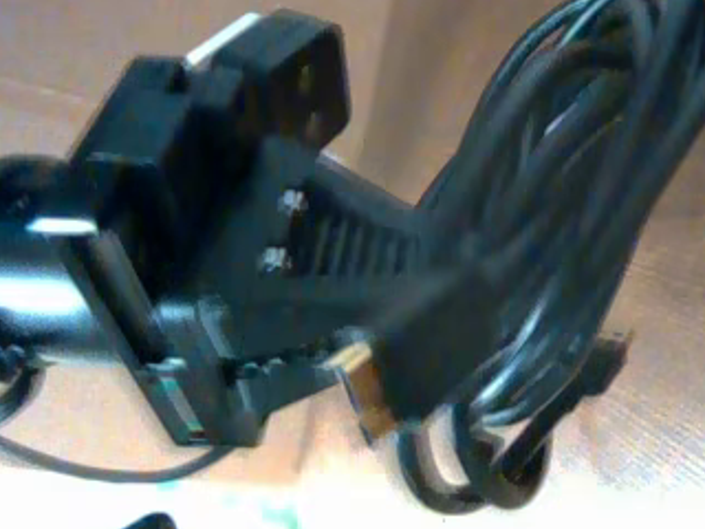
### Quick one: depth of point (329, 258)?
The depth is 16.2cm.

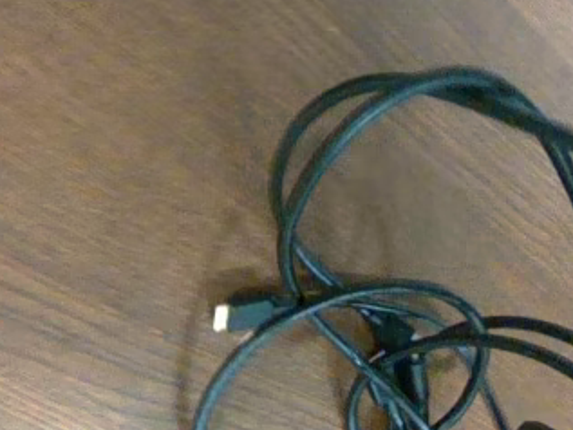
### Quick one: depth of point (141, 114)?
The depth is 23.0cm.

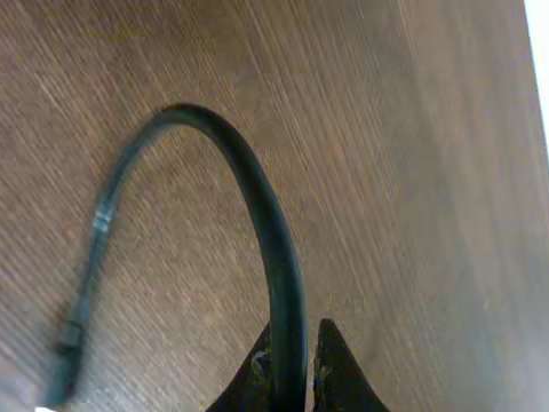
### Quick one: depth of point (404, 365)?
The depth is 25.4cm.

